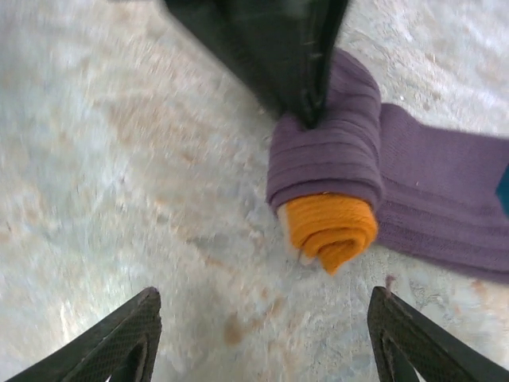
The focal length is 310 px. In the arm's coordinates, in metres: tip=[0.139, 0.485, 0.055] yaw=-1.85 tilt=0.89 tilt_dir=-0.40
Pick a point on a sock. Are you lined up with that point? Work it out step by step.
Sock: pixel (329, 227)
Going straight down, the gripper lands at: (249, 313)
Error right in the image ~ 0.024 m
Error up in the image ~ 0.027 m
Image right, in the arm's axes = (cos(yaw), sin(yaw)) = (cos(-1.85), sin(-1.85)) = (-0.276, -0.961)
Image up, in the arm's axes = (-sin(yaw), cos(yaw)) = (0.961, -0.276)
Move = error right * image right + error up * image up = 0.024 * (-0.276, -0.961) + 0.027 * (0.961, -0.276) = (0.019, -0.031) m
Goal = tip + move = (0.139, 0.485) + (0.019, -0.031) = (0.158, 0.454) m
Length of the move = sqrt(0.019**2 + (-0.031)**2) = 0.036 m
Lined up (within 0.02 m)? 0.036 >= 0.02, so no
